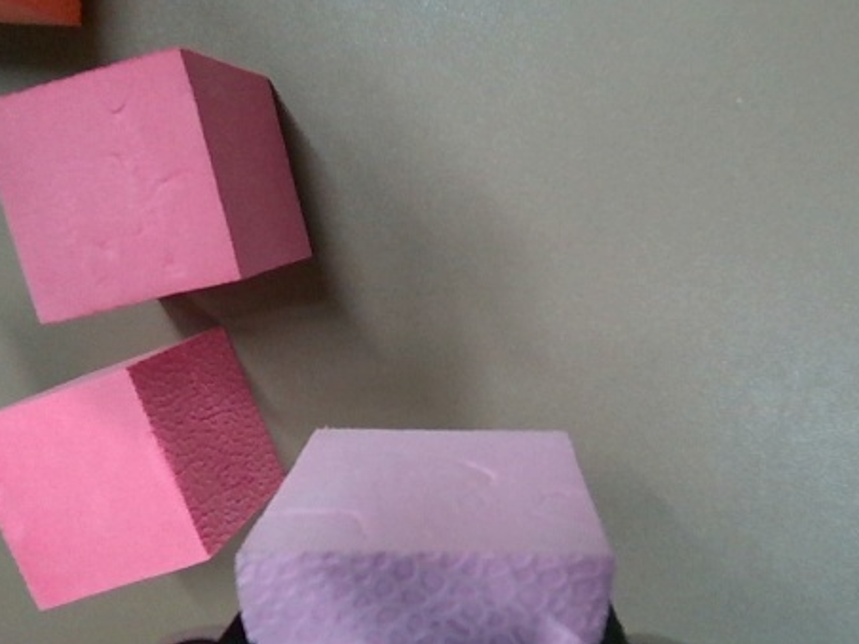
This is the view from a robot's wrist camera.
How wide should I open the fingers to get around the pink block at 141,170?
7.9 centimetres

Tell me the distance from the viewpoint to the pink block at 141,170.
18.8 centimetres

